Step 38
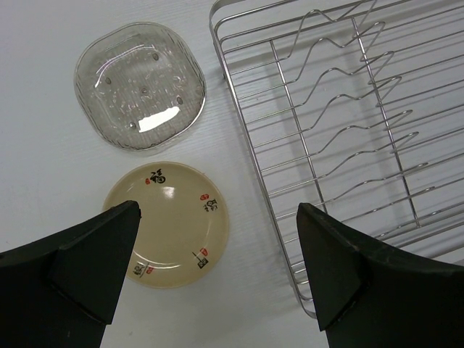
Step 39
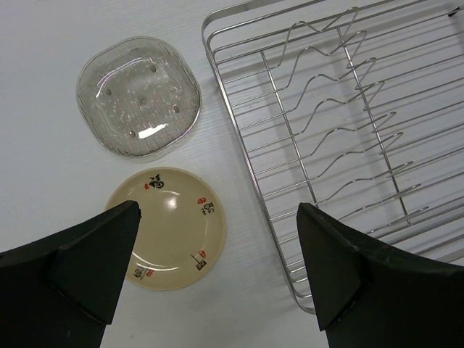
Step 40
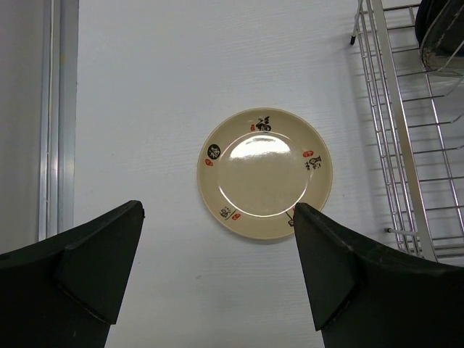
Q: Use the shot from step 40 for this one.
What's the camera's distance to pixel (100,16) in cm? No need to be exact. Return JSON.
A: {"answer_cm": 40}
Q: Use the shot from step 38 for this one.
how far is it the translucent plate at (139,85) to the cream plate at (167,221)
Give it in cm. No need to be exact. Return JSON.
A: {"answer_cm": 17}
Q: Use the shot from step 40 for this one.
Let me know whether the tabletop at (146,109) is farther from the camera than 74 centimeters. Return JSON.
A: {"answer": false}
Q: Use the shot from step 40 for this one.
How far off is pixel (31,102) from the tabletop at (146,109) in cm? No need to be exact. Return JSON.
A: {"answer_cm": 19}
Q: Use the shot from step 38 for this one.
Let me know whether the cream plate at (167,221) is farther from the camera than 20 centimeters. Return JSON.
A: {"answer": true}
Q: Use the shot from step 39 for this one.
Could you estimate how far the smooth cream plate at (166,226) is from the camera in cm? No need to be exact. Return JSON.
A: {"answer_cm": 36}
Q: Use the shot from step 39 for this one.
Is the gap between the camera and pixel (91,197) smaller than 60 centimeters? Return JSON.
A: {"answer": true}
